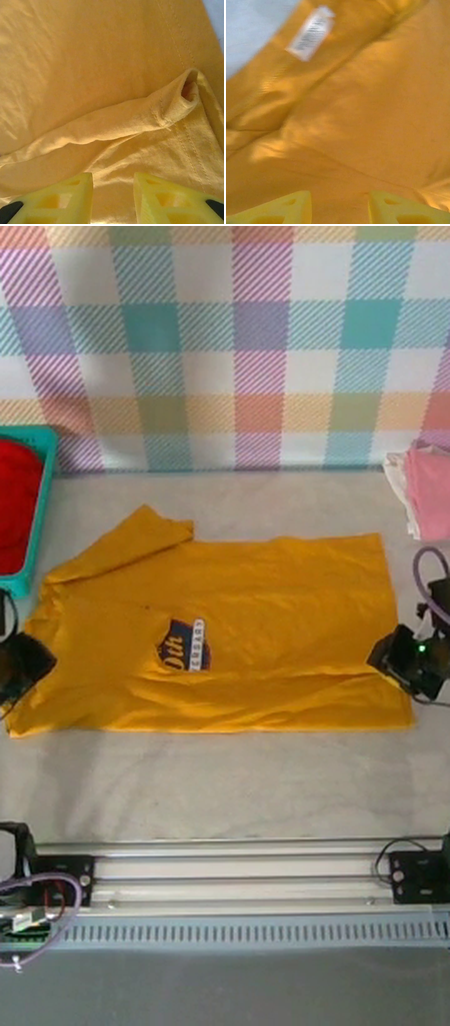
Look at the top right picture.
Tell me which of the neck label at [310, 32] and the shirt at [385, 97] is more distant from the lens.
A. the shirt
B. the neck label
A
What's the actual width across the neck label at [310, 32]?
1.9 cm
